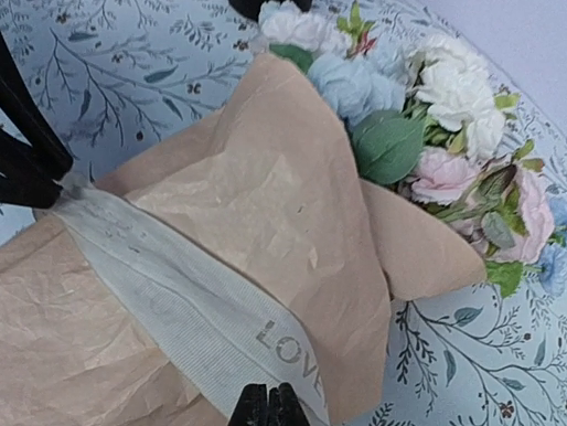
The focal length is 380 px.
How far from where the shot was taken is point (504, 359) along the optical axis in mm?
260

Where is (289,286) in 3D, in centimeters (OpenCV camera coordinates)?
(0.2, 2.7, 13.6)

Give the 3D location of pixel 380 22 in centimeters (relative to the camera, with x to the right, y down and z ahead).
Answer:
(12.6, -24.1, 42.8)

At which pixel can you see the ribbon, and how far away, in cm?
[184, 296], 12.5 cm

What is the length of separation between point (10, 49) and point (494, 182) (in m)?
0.46

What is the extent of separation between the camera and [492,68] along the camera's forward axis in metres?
0.45

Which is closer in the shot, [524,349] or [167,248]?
[167,248]

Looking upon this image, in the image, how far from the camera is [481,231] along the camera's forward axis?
0.22 meters

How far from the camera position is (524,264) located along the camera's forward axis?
0.714 ft

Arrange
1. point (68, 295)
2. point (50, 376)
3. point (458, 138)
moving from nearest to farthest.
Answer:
1. point (50, 376)
2. point (68, 295)
3. point (458, 138)

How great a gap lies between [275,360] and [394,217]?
0.356 feet

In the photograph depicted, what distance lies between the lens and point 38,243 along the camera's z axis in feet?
0.47

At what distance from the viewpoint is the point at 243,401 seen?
81 millimetres

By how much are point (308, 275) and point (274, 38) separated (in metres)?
0.19

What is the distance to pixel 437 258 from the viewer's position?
0.20 meters

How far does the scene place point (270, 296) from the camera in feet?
0.43

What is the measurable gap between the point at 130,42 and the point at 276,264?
303 mm

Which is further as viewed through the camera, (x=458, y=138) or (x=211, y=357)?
(x=458, y=138)
